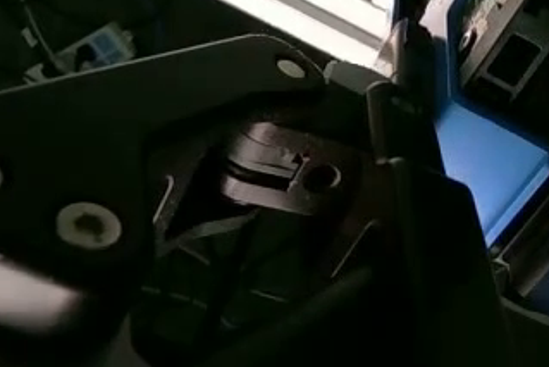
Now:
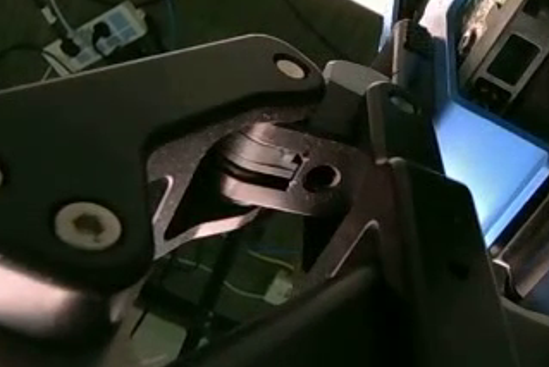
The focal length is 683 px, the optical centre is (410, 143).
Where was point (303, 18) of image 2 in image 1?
hidden
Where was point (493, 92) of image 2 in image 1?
moved
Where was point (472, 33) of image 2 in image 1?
moved
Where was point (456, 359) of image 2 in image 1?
on the gripper
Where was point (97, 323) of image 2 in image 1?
on the gripper
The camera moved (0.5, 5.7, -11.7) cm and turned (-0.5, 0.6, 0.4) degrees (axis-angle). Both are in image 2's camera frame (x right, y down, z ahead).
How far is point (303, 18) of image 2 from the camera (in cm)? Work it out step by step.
Match in image 1: hidden, so can't triangulate
Depth: about 138.3 cm
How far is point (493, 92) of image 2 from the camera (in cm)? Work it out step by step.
Match in image 1: it moved, so can't triangulate
Depth: about 13.0 cm
